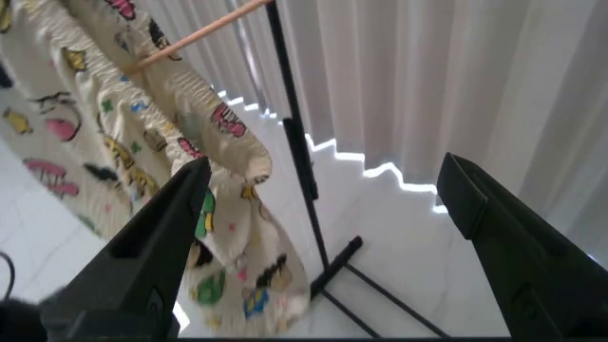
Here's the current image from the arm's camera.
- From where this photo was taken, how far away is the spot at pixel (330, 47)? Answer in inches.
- around 53.2 inches
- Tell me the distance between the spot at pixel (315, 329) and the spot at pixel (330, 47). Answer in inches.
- around 44.7 inches
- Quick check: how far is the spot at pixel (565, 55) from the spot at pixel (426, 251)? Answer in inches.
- around 29.9 inches
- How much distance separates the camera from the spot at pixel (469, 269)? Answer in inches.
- around 43.2 inches
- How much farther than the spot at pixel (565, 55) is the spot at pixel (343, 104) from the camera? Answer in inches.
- around 27.3 inches
